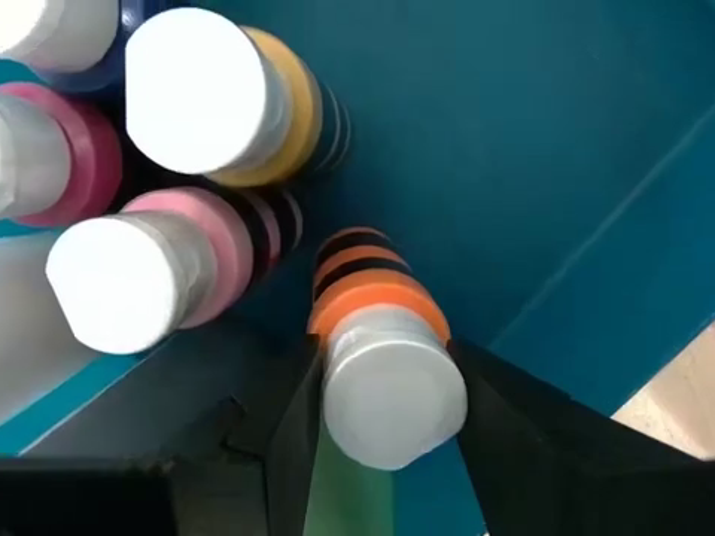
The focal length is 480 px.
From the viewpoint of this photo, pixel (x=5, y=246) is 5.2 in away.
Out of pixel (x=130, y=407) and pixel (x=79, y=489), the one further from the camera is pixel (x=130, y=407).
The image puts pixel (x=705, y=37) at a depth of 6.4 in.
The depth of pixel (x=700, y=280) is 4.9 in.
Between pixel (x=583, y=37) and pixel (x=504, y=486), the greater distance from the camera belongs to pixel (x=583, y=37).
From pixel (x=700, y=280) to pixel (x=705, y=37) it is 3.6 in.
The direct distance between pixel (x=79, y=489) and pixel (x=5, y=246) works out to 5.0 in.
